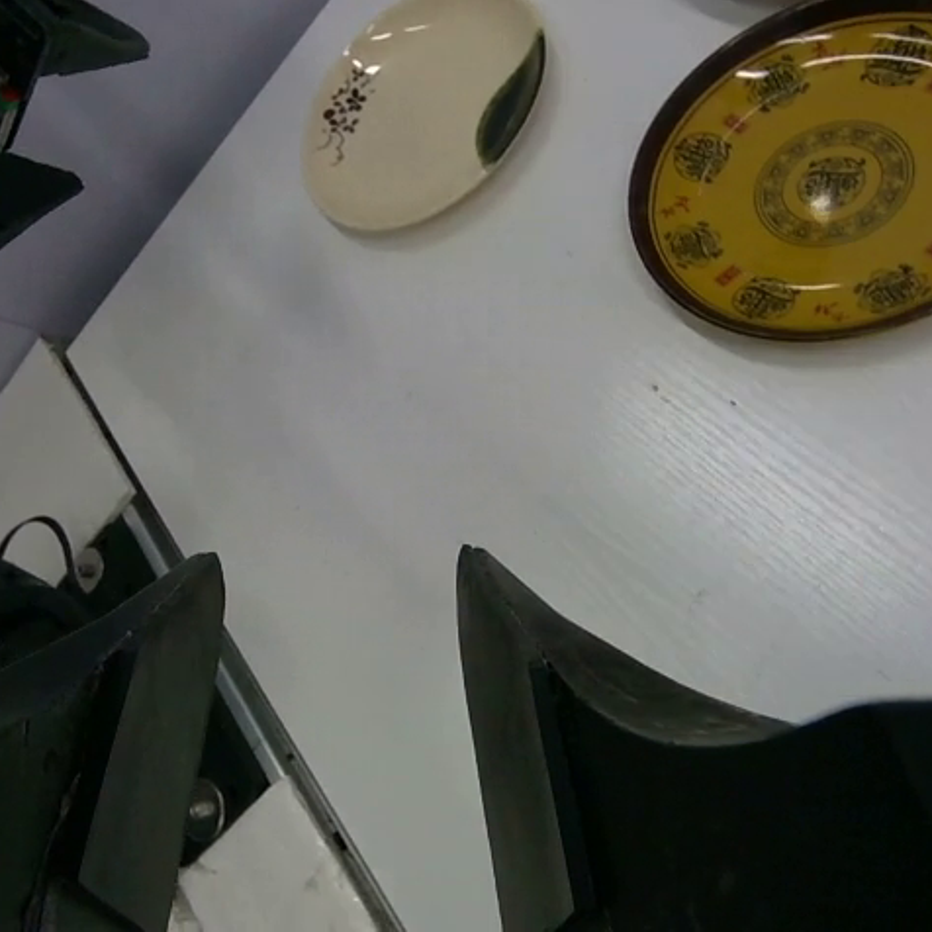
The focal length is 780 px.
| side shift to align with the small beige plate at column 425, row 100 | right: 41 millimetres |
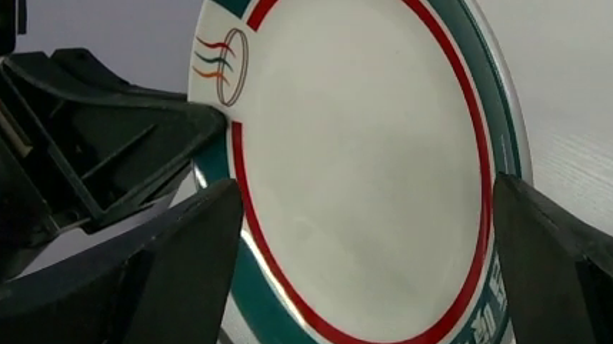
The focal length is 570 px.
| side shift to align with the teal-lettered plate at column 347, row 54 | left: 10 millimetres |
